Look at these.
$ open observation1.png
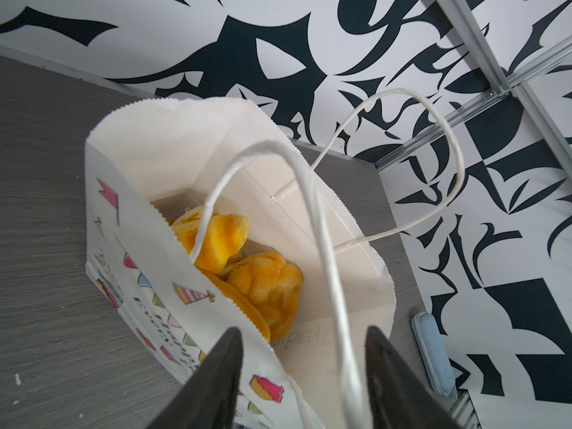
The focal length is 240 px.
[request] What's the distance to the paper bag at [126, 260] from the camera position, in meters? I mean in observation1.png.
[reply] about 0.16 meters
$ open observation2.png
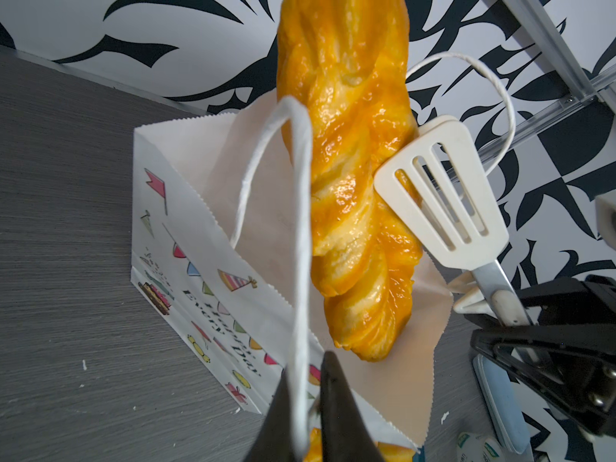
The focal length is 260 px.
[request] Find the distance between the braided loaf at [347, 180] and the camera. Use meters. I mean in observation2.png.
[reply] about 0.13 meters
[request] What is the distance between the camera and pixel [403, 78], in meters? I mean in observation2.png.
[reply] about 0.14 meters
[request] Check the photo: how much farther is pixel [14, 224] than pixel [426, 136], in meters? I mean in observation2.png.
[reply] about 0.15 meters
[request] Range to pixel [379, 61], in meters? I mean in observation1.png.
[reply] about 0.50 meters
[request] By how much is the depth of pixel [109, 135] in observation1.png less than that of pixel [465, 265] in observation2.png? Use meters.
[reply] 0.04 meters
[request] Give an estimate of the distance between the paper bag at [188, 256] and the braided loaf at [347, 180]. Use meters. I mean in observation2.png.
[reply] about 0.11 meters
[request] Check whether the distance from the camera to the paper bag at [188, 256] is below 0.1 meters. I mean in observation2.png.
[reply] nope
